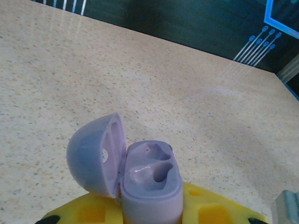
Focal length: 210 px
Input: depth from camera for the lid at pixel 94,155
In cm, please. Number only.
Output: 5.9
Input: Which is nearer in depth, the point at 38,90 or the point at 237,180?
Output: point at 38,90
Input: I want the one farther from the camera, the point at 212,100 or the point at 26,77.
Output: point at 212,100
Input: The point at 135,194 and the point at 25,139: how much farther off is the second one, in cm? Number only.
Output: 17.3
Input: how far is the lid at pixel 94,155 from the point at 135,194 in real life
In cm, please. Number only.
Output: 1.6
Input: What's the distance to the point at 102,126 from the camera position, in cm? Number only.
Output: 7.2
